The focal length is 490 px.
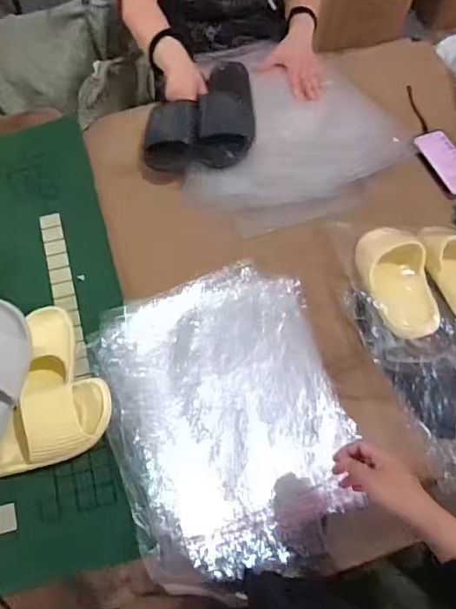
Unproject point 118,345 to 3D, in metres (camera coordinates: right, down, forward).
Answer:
(-0.180, 0.068, 0.784)

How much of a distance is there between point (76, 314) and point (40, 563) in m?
0.387

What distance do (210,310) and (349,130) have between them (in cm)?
44.8

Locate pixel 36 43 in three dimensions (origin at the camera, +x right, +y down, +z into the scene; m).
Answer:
(-0.440, -0.597, 1.125)

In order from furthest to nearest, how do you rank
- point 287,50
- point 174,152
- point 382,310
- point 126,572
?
1. point 287,50
2. point 174,152
3. point 382,310
4. point 126,572

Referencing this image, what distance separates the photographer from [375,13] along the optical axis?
1840 millimetres

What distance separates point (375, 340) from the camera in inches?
31.11

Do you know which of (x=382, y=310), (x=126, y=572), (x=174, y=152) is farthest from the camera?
(x=174, y=152)

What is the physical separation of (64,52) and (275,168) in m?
0.609

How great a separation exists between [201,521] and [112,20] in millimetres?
1138

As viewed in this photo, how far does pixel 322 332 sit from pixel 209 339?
200mm

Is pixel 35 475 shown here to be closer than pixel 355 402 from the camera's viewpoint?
Yes

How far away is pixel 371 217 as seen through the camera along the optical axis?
93.4 centimetres

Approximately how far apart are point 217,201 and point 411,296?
1.307 feet

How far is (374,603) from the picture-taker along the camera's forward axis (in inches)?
22.70

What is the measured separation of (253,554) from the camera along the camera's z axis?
2.211ft

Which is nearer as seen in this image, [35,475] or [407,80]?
[35,475]

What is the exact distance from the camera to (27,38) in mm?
1112

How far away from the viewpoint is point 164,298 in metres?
0.833

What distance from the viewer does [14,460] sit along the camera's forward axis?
2.222 feet

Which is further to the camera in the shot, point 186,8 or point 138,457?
point 186,8

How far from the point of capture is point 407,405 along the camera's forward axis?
74.5 cm

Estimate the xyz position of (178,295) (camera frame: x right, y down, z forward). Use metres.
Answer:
(-0.087, -0.014, 0.839)
